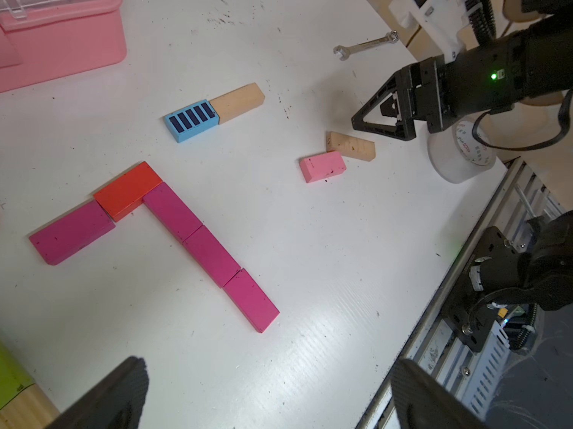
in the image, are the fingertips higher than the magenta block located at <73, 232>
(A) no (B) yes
A
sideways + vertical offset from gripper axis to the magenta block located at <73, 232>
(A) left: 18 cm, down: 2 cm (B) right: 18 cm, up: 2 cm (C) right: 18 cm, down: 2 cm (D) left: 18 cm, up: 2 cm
A
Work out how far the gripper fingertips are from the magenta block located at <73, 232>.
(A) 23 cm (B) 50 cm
A
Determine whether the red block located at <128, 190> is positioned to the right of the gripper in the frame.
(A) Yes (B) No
B
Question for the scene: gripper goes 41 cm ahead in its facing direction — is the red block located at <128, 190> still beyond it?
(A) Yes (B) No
B
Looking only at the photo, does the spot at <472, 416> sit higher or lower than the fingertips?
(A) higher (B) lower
B
